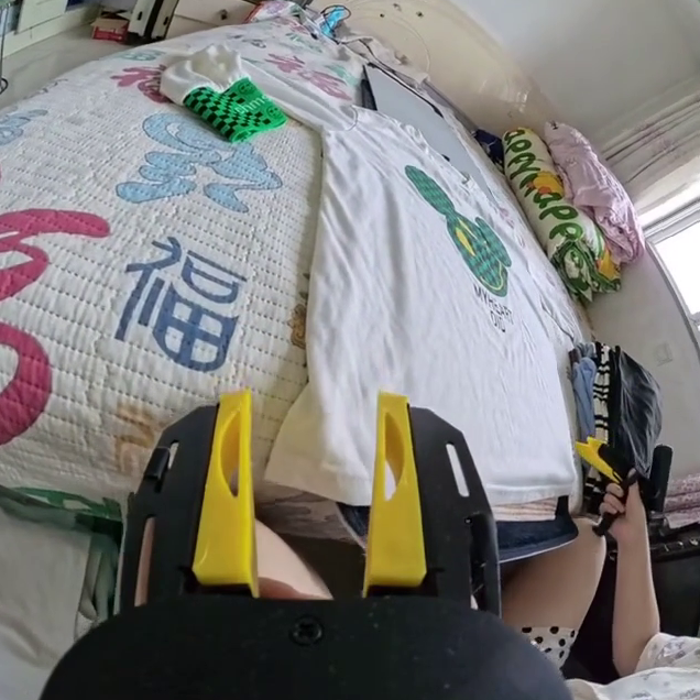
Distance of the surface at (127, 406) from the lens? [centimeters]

19.6 cm

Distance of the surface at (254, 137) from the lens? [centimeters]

43.3 cm

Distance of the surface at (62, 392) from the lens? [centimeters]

16.6 cm

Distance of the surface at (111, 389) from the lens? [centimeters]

19.1 cm

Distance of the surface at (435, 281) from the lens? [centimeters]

50.3 cm

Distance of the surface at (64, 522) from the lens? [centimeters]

30.0 cm

